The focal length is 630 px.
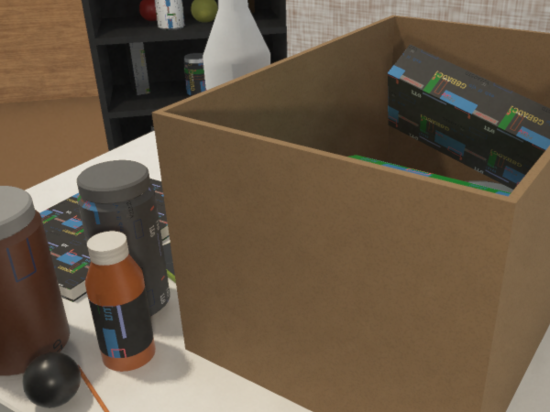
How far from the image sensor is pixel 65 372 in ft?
1.60

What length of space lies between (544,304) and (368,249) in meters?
0.20

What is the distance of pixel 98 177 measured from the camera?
546mm

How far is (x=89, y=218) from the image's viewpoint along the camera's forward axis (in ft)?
1.78

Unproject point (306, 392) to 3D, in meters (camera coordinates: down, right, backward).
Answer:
(0.144, 0.024, -0.480)

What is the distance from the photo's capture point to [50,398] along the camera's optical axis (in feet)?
1.58

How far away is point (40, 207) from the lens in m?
0.81

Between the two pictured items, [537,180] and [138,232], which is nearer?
[537,180]

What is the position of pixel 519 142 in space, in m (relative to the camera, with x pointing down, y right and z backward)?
(-0.056, 0.214, -0.541)

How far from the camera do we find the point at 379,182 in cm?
35.9

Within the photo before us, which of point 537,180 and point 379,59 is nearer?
point 537,180

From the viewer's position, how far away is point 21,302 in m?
0.51

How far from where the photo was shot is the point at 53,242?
0.70 meters

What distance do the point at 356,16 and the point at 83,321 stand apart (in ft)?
2.73

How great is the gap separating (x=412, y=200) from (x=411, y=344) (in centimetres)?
10.2

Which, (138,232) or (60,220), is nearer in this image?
(138,232)

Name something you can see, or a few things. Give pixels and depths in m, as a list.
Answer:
- ball [51, 380]: 0.481 m
- box [469, 116]: 0.557 m

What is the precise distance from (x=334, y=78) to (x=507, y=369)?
1.104 ft
